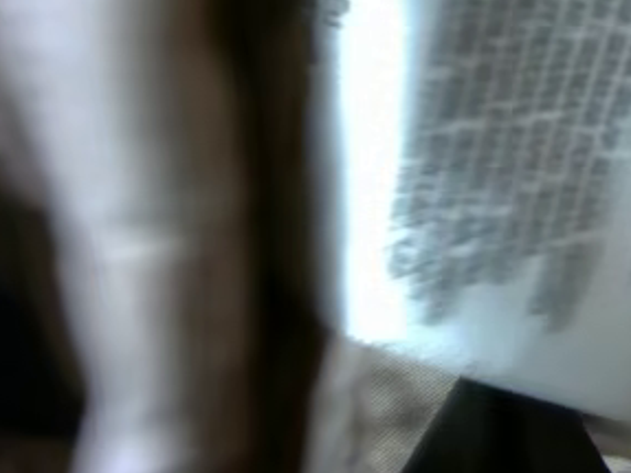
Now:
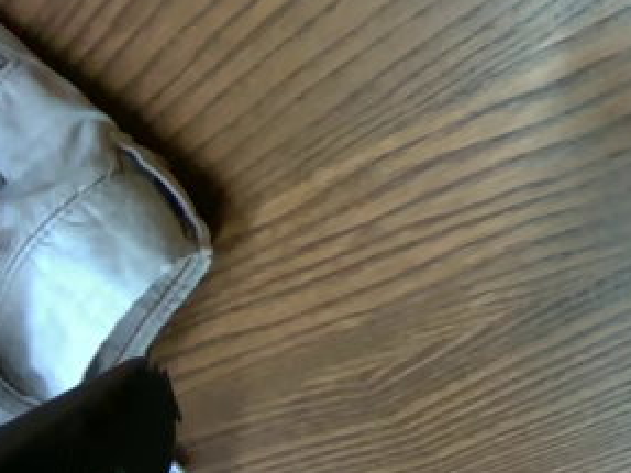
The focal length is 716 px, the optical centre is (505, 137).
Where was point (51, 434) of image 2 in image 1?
on the gripper
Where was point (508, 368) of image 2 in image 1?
out of view
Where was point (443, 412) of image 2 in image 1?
out of view
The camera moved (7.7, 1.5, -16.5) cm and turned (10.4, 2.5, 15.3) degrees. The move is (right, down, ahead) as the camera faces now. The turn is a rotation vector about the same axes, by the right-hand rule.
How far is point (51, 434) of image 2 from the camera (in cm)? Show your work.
Same point in image 1: it moves with the camera, so can't triangulate
Depth by eye ≈ 7.1 cm
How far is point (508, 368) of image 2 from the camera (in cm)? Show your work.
Same point in image 1: out of view, so can't triangulate
Depth by eye ≈ 24.7 cm
